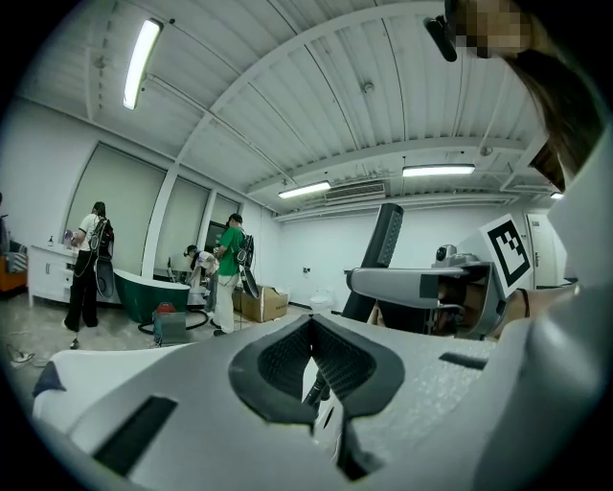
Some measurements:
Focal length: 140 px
Need depth of the point at (339, 229) from the camera.

12.2 feet

Which of the two, the point at (309, 230) or the point at (361, 177), is further from the camera?

the point at (309, 230)

I want to know how far the point at (293, 294) is from the point at (195, 231).

9.8 feet

In this picture, how far from the camera is the point at (318, 124)?

5.4 feet

As seen in the photo, which lies farther from the camera: the point at (195, 231) or the point at (301, 303)?

the point at (301, 303)

How much is the distance from the point at (309, 230) to the point at (318, 124)?

9.2 feet

Estimate depth: the point at (293, 294).

13.2 feet

